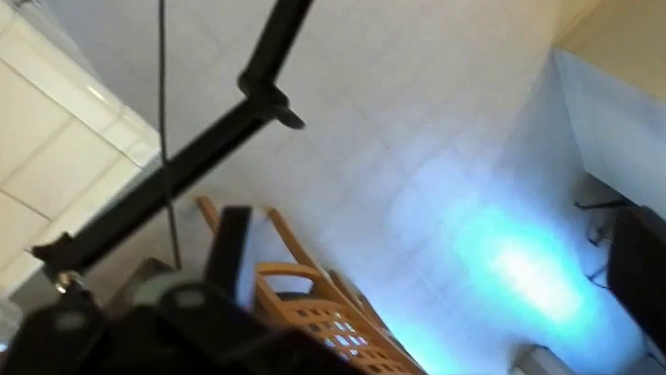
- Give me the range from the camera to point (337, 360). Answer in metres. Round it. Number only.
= 0.09
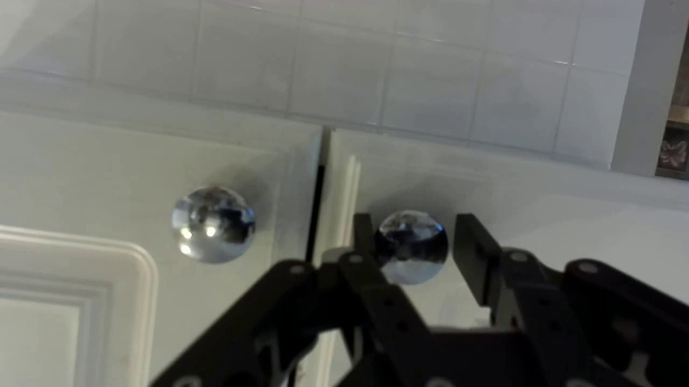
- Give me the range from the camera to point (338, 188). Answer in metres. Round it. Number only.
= 0.17
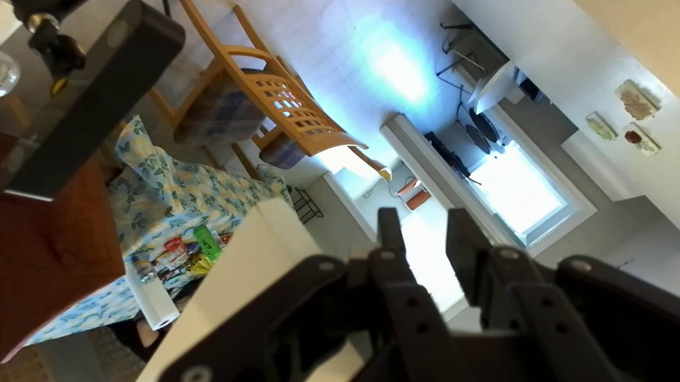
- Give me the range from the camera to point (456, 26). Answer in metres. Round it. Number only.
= 3.95
